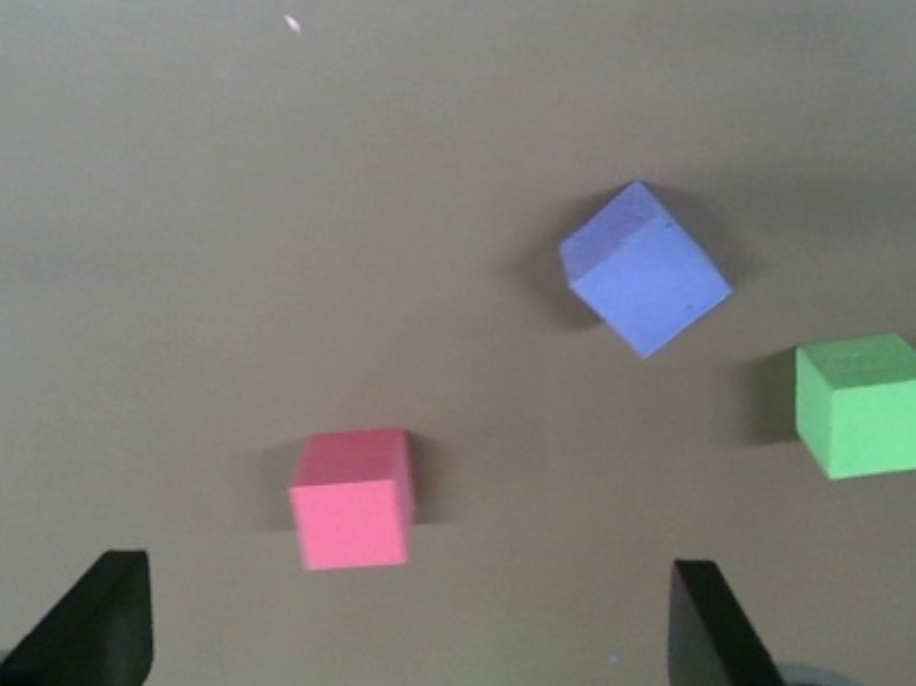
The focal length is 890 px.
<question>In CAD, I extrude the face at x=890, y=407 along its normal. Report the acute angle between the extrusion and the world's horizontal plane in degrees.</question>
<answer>87 deg</answer>
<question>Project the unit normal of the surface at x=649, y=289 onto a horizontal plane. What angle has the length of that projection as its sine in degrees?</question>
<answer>3 deg</answer>
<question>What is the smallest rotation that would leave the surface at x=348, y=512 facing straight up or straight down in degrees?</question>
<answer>1 deg</answer>
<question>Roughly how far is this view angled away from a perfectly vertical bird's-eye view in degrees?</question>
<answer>25 deg</answer>
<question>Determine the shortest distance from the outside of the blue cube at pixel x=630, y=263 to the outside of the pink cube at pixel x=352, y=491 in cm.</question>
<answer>15 centimeters</answer>
